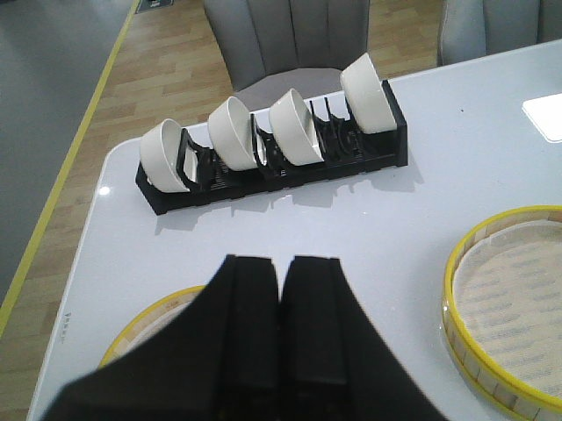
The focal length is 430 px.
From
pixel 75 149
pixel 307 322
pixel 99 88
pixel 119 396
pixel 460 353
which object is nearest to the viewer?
pixel 119 396

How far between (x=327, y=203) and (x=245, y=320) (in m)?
0.555

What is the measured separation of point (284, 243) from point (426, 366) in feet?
0.780

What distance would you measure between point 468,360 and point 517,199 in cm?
25.6

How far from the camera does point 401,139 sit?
2.048 feet

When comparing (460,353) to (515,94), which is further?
(515,94)

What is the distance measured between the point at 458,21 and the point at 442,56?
0.236 feet

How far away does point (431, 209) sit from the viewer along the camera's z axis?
1.935 ft

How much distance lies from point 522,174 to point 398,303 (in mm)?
263

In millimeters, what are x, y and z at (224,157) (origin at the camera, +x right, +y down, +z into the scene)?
(-86, -50, 642)

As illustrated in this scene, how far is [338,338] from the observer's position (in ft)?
0.270

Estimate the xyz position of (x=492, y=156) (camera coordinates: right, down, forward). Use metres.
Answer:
(0.306, -0.050, 0.630)

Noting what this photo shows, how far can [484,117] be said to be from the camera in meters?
0.690

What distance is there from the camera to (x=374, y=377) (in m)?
0.073

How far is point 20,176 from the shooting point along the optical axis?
2253 millimetres

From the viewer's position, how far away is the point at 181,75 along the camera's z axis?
279.1 cm

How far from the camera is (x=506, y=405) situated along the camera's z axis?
393 mm

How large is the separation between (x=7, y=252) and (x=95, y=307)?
1.576 metres

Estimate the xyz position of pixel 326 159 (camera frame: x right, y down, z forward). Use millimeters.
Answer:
(68, -49, 661)

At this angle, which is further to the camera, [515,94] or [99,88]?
[99,88]

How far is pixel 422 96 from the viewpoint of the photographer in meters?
0.756

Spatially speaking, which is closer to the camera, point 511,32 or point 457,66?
point 457,66

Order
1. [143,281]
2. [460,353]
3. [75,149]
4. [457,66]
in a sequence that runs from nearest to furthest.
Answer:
[460,353] < [143,281] < [457,66] < [75,149]
